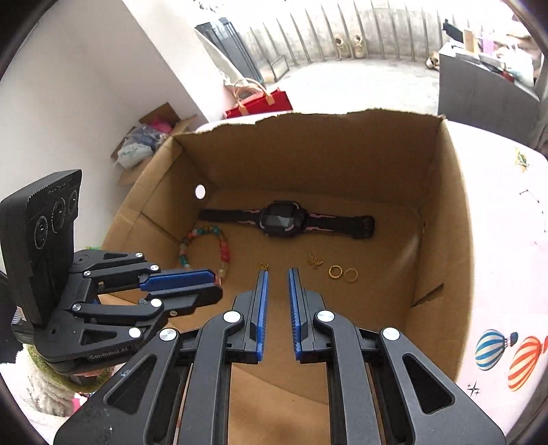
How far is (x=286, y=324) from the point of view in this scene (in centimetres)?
17.8

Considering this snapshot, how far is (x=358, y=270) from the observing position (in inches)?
6.96

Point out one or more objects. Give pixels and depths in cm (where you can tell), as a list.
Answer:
- coloured bead bracelet (224, 252)
- pink patterned cloth (507, 274)
- grey cabinet (480, 89)
- red gift bag (259, 103): 90.9 cm
- open cardboard box (442, 219)

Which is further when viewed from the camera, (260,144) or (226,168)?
(226,168)

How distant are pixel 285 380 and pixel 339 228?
15.2 cm

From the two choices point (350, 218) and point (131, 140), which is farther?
point (131, 140)

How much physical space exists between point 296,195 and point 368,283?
0.415 ft

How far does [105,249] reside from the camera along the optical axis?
0.556 ft

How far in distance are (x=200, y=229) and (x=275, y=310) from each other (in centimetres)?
15.4

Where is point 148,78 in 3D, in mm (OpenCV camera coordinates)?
(-640, -712, 689)

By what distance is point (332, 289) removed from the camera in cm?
17.8

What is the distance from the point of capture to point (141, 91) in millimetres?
763

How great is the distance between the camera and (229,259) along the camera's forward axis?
236mm

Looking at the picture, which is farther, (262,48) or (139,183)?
(262,48)

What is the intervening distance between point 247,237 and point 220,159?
99 millimetres

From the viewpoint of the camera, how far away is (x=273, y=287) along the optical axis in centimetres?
20.1

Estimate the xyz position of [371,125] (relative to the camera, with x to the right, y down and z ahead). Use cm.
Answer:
(6.7, -7.3, 13.2)

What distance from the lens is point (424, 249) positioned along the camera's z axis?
0.142 meters
